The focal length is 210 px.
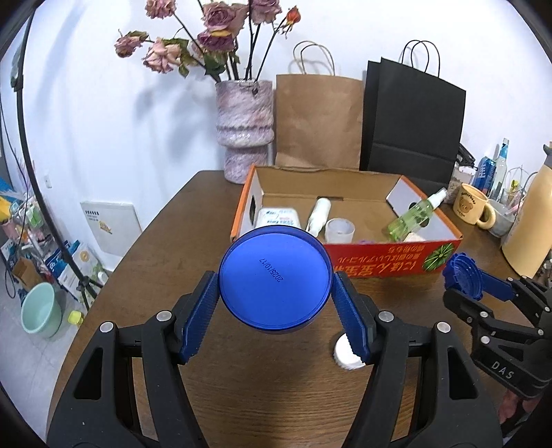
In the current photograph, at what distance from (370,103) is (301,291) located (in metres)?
0.445

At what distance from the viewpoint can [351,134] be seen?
1.417ft

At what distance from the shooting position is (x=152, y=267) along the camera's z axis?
26.5 cm

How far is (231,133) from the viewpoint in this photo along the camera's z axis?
1.328ft

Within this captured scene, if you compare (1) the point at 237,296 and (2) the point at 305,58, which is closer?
(1) the point at 237,296

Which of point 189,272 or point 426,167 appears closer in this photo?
point 189,272

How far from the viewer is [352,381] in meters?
0.148

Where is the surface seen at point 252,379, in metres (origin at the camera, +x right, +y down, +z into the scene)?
(-0.020, 0.149, 0.155)

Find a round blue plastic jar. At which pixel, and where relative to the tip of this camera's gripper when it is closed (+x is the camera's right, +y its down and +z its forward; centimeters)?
(275, 279), offset (0.1, -0.2, -2.0)

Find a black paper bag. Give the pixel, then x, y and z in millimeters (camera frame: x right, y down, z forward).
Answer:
(412, 120), at (300, -213, 354)

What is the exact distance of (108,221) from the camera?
750 mm

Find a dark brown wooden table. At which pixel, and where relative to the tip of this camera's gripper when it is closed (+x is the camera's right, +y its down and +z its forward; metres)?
(155, 247), offset (-0.189, 0.012, 0.169)

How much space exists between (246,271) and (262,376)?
0.126m

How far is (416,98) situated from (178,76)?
59.1 centimetres

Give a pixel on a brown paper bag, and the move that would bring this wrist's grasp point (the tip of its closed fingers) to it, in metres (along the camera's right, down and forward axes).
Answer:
(319, 120), offset (0.100, -0.252, 0.298)

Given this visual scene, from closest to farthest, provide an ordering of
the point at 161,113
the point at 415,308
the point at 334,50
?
the point at 415,308, the point at 334,50, the point at 161,113

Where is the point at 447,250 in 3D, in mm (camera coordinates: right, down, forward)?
(248, 46, 228)

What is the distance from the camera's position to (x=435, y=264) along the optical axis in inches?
9.67

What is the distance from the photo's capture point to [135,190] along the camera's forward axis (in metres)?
0.654

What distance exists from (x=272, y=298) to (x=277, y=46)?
533 millimetres

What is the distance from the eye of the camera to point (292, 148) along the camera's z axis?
0.478 m
